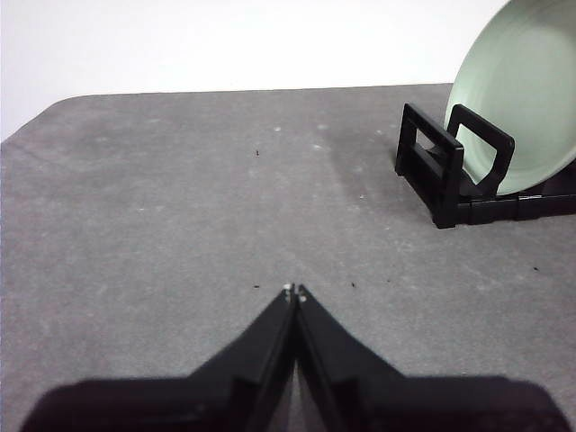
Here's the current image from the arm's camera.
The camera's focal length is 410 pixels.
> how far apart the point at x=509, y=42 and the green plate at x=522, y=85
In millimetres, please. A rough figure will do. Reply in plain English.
Looks like 51mm.
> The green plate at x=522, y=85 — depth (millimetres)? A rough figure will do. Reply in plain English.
I'd say 399mm.
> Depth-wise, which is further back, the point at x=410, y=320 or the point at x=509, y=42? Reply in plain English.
The more distant is the point at x=509, y=42.
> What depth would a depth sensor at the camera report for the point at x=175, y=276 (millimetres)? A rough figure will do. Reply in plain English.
319mm from the camera.
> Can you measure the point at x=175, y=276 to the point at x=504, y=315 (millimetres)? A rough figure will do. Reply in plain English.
Straight line: 241mm.
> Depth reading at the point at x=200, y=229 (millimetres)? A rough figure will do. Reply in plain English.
Around 373mm.
